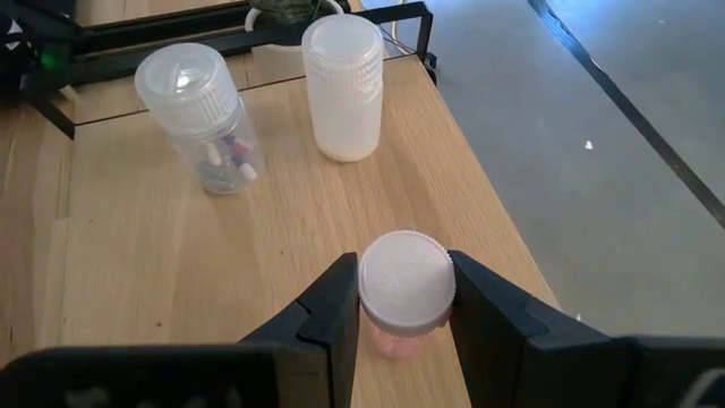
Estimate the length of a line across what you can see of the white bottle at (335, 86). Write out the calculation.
Actual size ≈ 3.1 cm
Edges: (307, 86), (382, 86)
Size in the image = 382 − 307 = 75 px
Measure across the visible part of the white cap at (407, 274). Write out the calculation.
Actual size ≈ 2.6 cm
Edges: (407, 230), (407, 334)
Size in the image = 334 − 230 = 104 px
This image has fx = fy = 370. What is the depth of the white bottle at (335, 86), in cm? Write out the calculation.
Distance = focal length × actual size ÷ size in the image = 370 × 3.1 ÷ 75 = 15.3 cm
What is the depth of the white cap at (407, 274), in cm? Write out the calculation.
Distance = focal length × actual size ÷ size in the image = 370 × 2.6 ÷ 104 = 9.2 cm
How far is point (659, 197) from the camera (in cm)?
137.0
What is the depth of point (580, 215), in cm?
132.6
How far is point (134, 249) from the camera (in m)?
0.161
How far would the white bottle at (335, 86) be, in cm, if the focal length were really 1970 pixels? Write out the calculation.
Distance = focal length × actual size ÷ size in the image = 1970 × 3.1 ÷ 75 = 81.4 cm
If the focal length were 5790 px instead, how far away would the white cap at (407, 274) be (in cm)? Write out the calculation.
Distance = focal length × actual size ÷ size in the image = 5790 × 2.6 ÷ 104 = 144.8 cm
